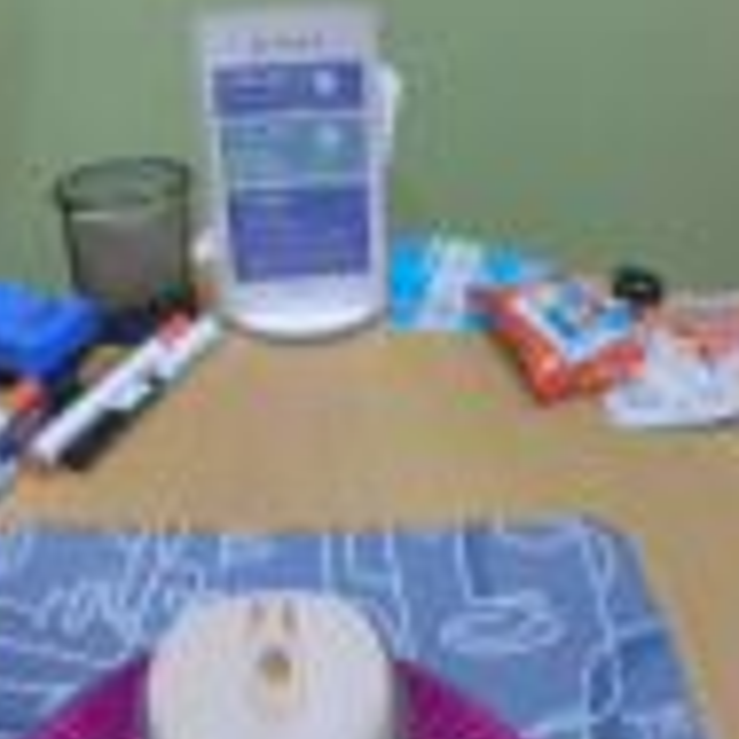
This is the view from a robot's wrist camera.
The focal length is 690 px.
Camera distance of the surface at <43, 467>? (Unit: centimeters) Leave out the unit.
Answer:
30.9
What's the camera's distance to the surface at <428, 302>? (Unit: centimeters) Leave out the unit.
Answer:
47.9
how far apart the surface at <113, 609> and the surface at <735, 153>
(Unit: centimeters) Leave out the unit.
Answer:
139.7
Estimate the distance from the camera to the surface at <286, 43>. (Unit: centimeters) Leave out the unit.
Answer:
35.6
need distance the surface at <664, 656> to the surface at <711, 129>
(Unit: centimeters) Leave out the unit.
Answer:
124.4
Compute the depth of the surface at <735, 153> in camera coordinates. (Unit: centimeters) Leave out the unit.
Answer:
120.8
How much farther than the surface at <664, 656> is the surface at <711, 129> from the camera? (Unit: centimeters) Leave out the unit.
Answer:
93.9
